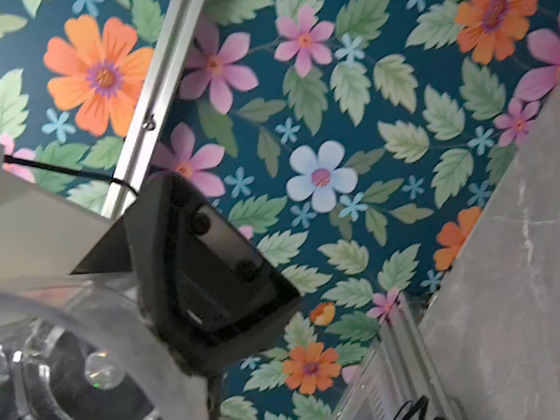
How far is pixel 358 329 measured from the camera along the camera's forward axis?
0.779m

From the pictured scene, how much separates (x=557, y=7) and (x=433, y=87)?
165mm

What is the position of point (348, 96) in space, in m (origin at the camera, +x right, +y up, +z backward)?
(0.088, 0.125, -0.655)

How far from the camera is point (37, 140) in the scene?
66.5cm

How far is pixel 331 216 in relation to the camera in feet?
2.336

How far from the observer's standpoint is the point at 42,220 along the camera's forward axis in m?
0.208

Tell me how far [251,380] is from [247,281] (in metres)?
0.658

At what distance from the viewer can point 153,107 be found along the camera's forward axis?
622mm

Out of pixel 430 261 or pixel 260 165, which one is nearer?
pixel 260 165

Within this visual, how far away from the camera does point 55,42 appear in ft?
2.063

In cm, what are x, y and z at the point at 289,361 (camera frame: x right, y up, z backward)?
(2.2, -21.4, -79.8)

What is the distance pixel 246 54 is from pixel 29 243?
469 mm

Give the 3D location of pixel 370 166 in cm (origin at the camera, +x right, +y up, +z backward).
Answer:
(12.2, 5.0, -68.6)

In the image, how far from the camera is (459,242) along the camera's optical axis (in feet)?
2.376

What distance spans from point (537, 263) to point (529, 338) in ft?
0.235

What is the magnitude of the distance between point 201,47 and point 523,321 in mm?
440

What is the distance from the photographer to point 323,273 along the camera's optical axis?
0.744 m

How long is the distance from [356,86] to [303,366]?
0.394 meters

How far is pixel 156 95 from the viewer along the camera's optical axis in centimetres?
61.8
